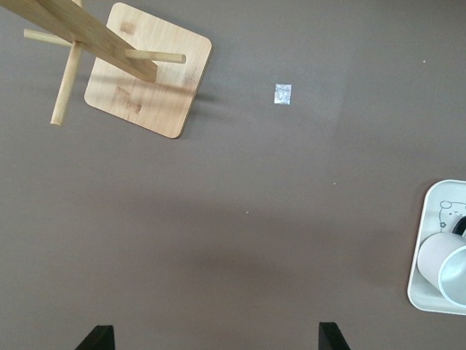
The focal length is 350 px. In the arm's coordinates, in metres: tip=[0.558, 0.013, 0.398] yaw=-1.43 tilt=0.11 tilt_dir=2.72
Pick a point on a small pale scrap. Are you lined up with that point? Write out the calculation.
Small pale scrap: pixel (283, 94)
Going straight down, the gripper lands at: (248, 194)
Gap right in the image: about 0.054 m
Gap up in the image: about 0.156 m
Image right, in the arm's axes = (cos(yaw), sin(yaw)) = (cos(-1.43), sin(-1.43)) = (0.140, -0.990)
Image up, in the arm's axes = (-sin(yaw), cos(yaw)) = (0.990, 0.140)
Move = gap right * image right + gap up * image up = 0.054 * (0.140, -0.990) + 0.156 * (0.990, 0.140) = (0.162, -0.032) m
Goal = tip + move = (0.558, 0.013) + (0.162, -0.032) = (0.720, -0.019) m
Length of the move = sqrt(0.162^2 + (-0.032)^2) = 0.165 m
Lined up (within 0.02 m)? 0.165 >= 0.02, so no
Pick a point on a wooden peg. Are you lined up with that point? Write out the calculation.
Wooden peg: pixel (135, 54)
Going straight down, the gripper lands at: (248, 194)
Gap right in the image: about -0.123 m
Gap up in the image: about 0.187 m
Image right, in the arm's axes = (cos(yaw), sin(yaw)) = (cos(-1.43), sin(-1.43)) = (0.140, -0.990)
Image up, in the arm's axes = (-sin(yaw), cos(yaw)) = (0.990, 0.140)
Move = gap right * image right + gap up * image up = -0.123 * (0.140, -0.990) + 0.187 * (0.990, 0.140) = (0.168, 0.148) m
Goal = tip + move = (0.558, 0.013) + (0.168, 0.148) = (0.726, 0.161) m
Length of the move = sqrt(0.168^2 + 0.148^2) = 0.224 m
Lined up (within 0.02 m)? 0.224 >= 0.02, so no
